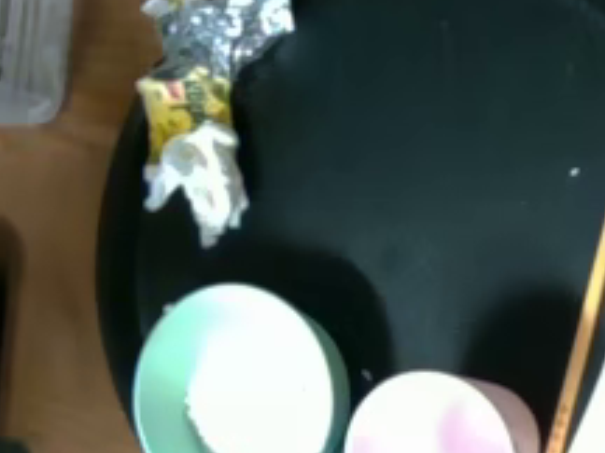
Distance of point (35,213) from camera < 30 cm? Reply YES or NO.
NO
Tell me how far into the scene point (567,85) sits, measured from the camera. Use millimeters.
It's about 447 mm away.
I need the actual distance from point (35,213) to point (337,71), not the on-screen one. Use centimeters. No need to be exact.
Around 23 cm, point to point.
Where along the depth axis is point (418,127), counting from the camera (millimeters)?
Roughly 486 mm from the viewpoint.
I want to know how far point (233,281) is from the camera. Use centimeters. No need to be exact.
Looks like 53 cm.
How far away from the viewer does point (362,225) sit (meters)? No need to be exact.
I'd say 0.50 m.
